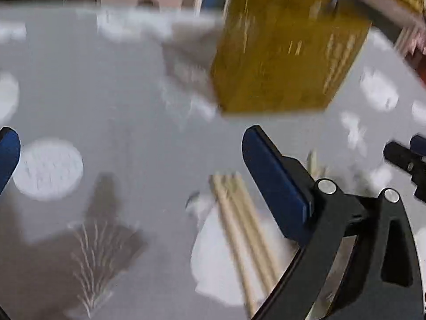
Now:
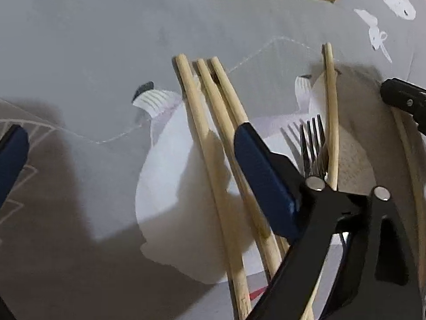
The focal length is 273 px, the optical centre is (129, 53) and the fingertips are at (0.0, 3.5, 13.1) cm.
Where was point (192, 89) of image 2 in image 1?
[222, 195]
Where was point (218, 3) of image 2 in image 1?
[239, 129]
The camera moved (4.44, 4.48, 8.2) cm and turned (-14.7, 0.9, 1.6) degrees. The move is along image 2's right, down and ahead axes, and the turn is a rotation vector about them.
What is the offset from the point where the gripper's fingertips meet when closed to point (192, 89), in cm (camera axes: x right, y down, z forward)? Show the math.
Match in image 1: (222, 195)
Lens distortion: too large to triangulate
Estimated depth ≈ 14.0 cm
Right of the camera = (x - centre x) × depth / focal length = (192 - 129) × 14.0 / 273 = 3.2 cm
Down from the camera = (y - centre y) × depth / focal length = (89 - 53) × 14.0 / 273 = 1.8 cm
Offset = (right, down, depth) - fingertips = (3.2, 1.8, 14.0) - (0.0, 3.5, 13.1) = (3.2, -1.7, 0.9) cm
Between the fingers? maybe
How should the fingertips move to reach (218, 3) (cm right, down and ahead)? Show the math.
Match in image 1: (239, 129)
Lens distortion: too large to triangulate
Estimated depth ≈ 18.7 cm
Right of the camera ≈ 6.4 cm
Down from the camera ≈ -3.6 cm
Offset = (right, down, depth) - fingertips = (6.4, -3.6, 18.7) - (0.0, 3.5, 13.1) = (6.4, -7.1, 5.6) cm
Between the fingers? no
